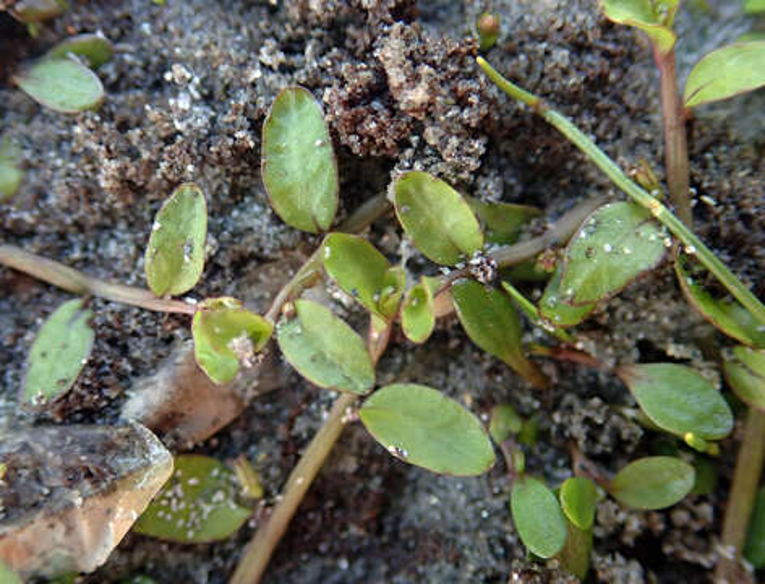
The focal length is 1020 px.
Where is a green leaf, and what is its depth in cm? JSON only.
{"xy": [300, 163], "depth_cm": 5.9}
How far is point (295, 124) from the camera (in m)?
0.06
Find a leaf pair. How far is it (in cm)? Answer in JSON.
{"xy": [68, 75], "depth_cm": 6.2}
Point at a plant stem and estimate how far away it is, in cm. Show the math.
Pixel: (675, 137)
Edges: (666, 52), (688, 226)
Span in the image = √((688 − 666)² + (226 − 52)²) = 175 px
Physical span ≈ 1.0 cm
Distance = focal length × physical span ÷ span in the image = 1020 × 1.0 ÷ 175 = 5.8 cm
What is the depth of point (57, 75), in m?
0.06
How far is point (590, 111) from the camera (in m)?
0.07
